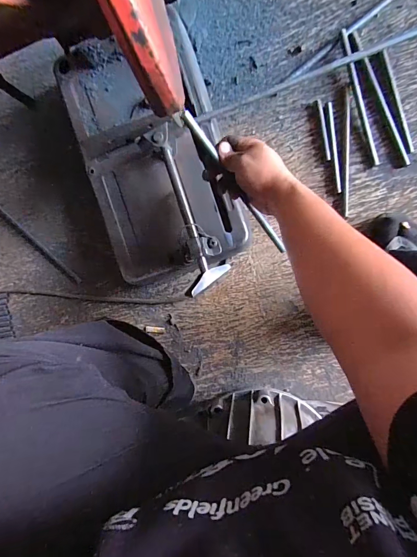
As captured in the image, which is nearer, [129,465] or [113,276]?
[129,465]

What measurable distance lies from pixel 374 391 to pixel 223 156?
13.12 inches

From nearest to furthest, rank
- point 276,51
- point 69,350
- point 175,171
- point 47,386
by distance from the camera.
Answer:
point 47,386 < point 69,350 < point 175,171 < point 276,51

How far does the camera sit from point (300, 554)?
0.148m

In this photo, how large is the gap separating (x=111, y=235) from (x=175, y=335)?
240 mm

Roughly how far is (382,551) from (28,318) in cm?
76.2

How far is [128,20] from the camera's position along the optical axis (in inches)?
8.96

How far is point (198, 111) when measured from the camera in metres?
0.595

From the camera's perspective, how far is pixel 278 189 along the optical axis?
391 millimetres

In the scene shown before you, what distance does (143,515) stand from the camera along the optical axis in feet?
0.663

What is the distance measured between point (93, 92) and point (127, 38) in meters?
0.455

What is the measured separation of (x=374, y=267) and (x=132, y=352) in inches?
14.77

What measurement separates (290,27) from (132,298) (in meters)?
0.604

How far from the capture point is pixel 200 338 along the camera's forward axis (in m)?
0.675

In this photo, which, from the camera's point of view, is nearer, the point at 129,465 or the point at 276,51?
the point at 129,465

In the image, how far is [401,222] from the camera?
1.904ft

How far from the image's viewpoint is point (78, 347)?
42.0cm

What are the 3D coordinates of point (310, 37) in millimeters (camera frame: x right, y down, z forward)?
(190, -446, 628)

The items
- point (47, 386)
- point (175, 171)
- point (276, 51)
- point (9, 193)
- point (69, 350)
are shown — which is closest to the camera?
point (47, 386)

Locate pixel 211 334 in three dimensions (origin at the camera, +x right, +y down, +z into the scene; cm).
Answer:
(0.7, 11.8, 67.1)

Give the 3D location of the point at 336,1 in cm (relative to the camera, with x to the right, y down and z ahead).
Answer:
(23.3, -50.2, 61.7)

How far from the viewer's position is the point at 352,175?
0.619 m
